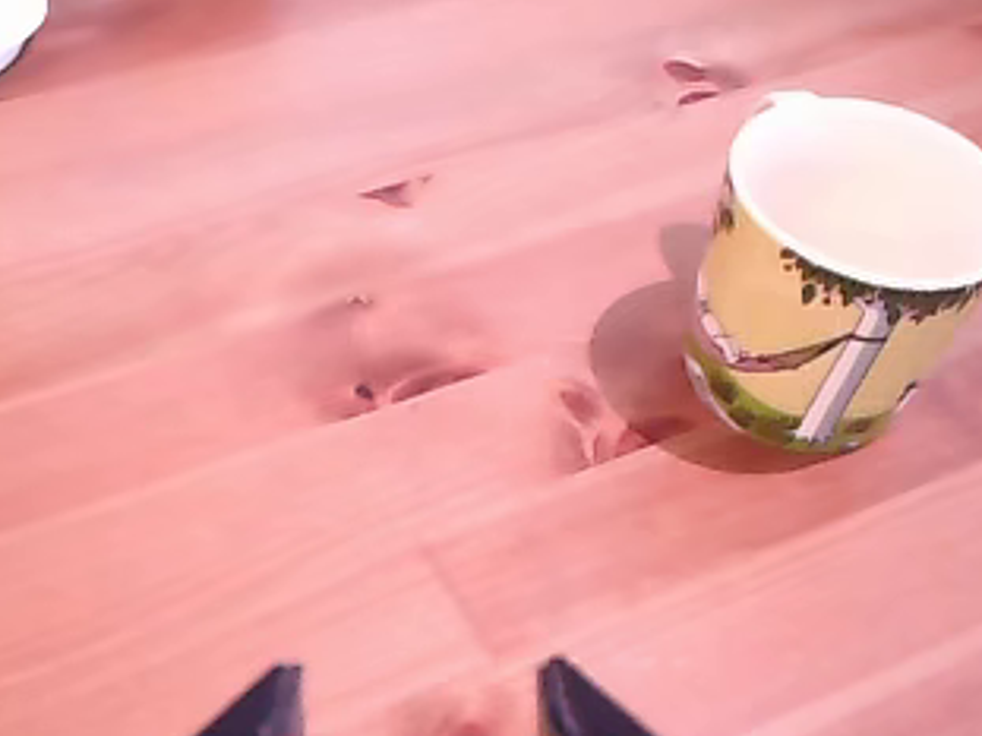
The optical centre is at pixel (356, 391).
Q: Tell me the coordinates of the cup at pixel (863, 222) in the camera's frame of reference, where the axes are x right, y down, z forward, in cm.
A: [15.9, -5.3, 44.9]
